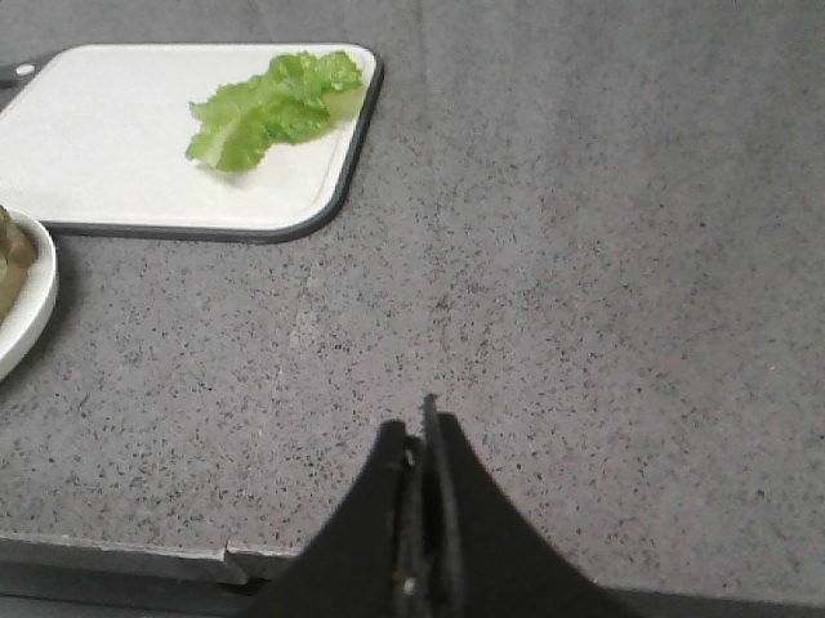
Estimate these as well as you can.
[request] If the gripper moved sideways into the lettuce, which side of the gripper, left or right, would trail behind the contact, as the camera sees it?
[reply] right
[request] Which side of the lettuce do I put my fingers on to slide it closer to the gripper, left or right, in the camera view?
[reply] left
